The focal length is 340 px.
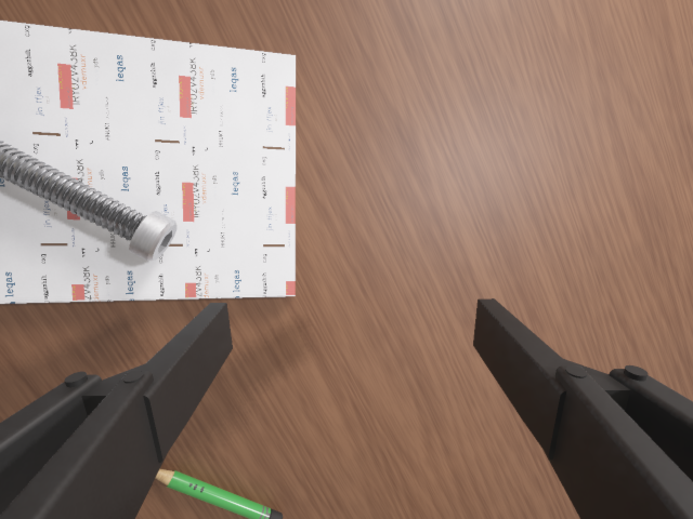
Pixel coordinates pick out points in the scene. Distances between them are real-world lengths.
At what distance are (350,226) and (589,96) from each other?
0.201 metres

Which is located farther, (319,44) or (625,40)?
(625,40)

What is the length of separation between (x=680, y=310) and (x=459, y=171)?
23.4 cm

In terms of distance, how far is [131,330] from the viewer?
0.199m

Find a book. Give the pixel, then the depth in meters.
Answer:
(148, 156), 0.182 meters

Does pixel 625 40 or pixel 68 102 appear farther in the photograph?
pixel 625 40

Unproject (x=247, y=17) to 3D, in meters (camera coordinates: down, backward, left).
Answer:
(-0.140, -0.195, 0.057)

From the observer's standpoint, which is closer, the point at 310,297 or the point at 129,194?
the point at 129,194

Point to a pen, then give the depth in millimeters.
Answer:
[216,495], 211 millimeters

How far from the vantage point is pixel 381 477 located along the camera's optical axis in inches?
9.54

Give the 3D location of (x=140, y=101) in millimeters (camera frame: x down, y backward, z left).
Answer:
(-84, -179, 109)

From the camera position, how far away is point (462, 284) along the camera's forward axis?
240 mm

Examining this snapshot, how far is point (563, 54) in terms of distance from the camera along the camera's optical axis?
23.8 centimetres

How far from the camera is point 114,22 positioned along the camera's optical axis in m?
0.182

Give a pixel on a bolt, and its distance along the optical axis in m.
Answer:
[88,203], 0.162 m

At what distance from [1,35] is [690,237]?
1.554ft

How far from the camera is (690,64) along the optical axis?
0.855 ft

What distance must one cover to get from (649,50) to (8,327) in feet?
1.510

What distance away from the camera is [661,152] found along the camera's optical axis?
0.865ft

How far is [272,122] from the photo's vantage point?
19.3cm
